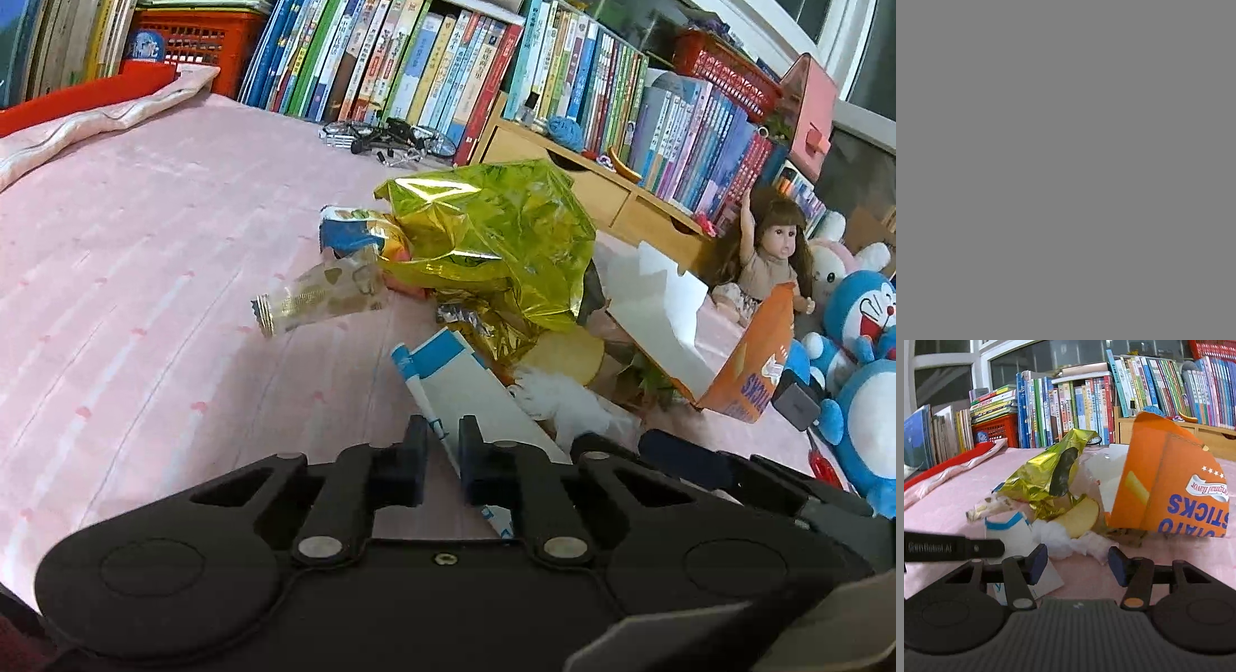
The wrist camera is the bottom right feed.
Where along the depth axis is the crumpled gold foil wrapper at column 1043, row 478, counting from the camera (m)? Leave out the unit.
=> 0.202
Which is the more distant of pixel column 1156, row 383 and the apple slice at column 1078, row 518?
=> pixel column 1156, row 383
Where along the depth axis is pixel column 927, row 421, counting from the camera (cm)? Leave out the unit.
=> 45.1
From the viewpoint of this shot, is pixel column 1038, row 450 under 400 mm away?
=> no
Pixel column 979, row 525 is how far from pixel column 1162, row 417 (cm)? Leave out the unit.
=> 25.2
